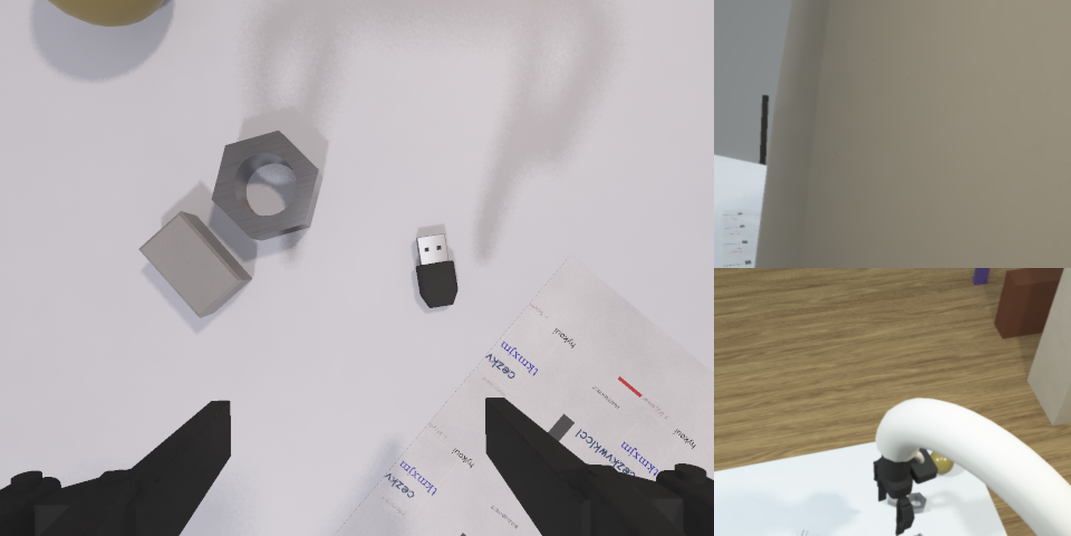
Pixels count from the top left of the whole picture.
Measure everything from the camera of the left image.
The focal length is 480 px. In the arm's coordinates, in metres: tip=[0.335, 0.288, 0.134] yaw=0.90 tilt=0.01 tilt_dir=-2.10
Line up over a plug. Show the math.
Plug: at (435, 271)
Where the gripper would land: (359, 368)
Offset right in the picture ≈ 0.033 m
Offset up in the picture ≈ 0.043 m
Picture right, in the arm's axes = (cos(yaw), sin(yaw)) = (cos(0.90), sin(0.90)) = (0.622, 0.783)
Picture up, in the arm's axes = (-sin(yaw), cos(yaw)) = (-0.783, 0.622)
Move = offset right · picture right + offset up · picture up = 0.033 · (0.622, 0.783) + 0.043 · (-0.783, 0.622) = (-0.013, 0.053) m
New position = tip + move = (0.335, 0.288) + (-0.013, 0.053) = (0.322, 0.341) m
Length of the move = √((-0.013)² + 0.053²) = 0.055 m
Lined up before moving (within 0.02 m)? 0.055 ≥ 0.02, so no
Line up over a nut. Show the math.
Nut: at (241, 172)
Where the gripper would land: (359, 368)
Offset right in the picture ≈ -0.047 m
Offset up in the picture ≈ 0.085 m
Picture right, in the arm's axes = (cos(yaw), sin(yaw)) = (cos(0.90), sin(0.90)) = (0.622, 0.783)
Picture up, in the arm's axes = (-sin(yaw), cos(yaw)) = (-0.783, 0.622)
Move = offset right · picture right + offset up · picture up = -0.047 · (0.622, 0.783) + 0.085 · (-0.783, 0.622) = (-0.096, 0.016) m
New position = tip + move = (0.335, 0.288) + (-0.096, 0.016) = (0.239, 0.304) m
Length of the move = √((-0.096)² + 0.016²) = 0.097 m
Lined up before moving (within 0.02 m)? 0.097 ≥ 0.02, so no
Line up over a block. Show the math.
Block: at (195, 264)
Where the gripper would land: (359, 368)
Offset right in the picture ≈ -0.064 m
Offset up in the picture ≈ 0.047 m
Picture right, in the arm's axes = (cos(yaw), sin(yaw)) = (cos(0.90), sin(0.90)) = (0.622, 0.783)
Picture up, in the arm's axes = (-sin(yaw), cos(yaw)) = (-0.783, 0.622)
Move = offset right · picture right + offset up · picture up = -0.064 · (0.622, 0.783) + 0.047 · (-0.783, 0.622) = (-0.077, -0.021) m
New position = tip + move = (0.335, 0.288) + (-0.077, -0.021) = (0.258, 0.267) m
Length of the move = √((-0.077)² + (-0.021)²) = 0.080 m
Lined up before moving (within 0.02 m)? 0.080 ≥ 0.02, so no
